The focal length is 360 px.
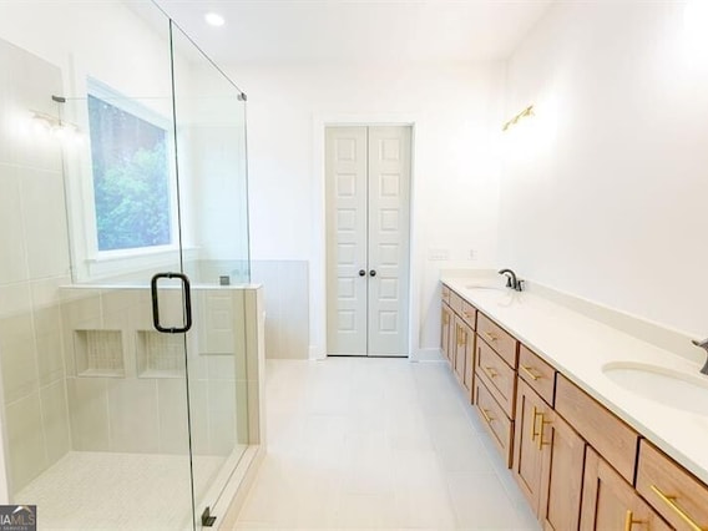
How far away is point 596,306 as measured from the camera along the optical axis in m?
1.94

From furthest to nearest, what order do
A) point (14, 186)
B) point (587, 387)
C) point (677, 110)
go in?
1. point (14, 186)
2. point (677, 110)
3. point (587, 387)

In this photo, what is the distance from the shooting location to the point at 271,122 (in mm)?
3504

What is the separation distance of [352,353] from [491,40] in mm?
3155

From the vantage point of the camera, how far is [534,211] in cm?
273

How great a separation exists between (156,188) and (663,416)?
109 inches

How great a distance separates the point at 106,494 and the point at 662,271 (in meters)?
2.85

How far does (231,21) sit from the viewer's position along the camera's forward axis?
2.76 metres

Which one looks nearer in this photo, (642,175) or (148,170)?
(642,175)

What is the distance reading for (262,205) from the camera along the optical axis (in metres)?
3.59

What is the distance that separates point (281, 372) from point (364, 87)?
284cm

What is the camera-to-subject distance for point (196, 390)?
2076 millimetres

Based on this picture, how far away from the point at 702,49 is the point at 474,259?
7.51 feet

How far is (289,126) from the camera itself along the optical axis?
3.49m

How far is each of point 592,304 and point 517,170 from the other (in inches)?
58.0

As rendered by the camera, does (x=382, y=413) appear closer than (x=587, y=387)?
No

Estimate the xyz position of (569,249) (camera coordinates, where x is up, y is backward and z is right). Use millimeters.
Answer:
(98, -2260, 1368)

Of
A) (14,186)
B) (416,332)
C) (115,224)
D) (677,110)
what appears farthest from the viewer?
(416,332)

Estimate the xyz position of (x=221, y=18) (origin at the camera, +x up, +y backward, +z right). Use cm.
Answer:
(186, -271, -100)

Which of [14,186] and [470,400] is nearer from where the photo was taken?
[14,186]

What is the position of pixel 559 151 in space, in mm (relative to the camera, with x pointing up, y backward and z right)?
(763, -2384, 1375)

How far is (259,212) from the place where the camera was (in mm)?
3597

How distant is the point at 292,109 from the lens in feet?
11.4
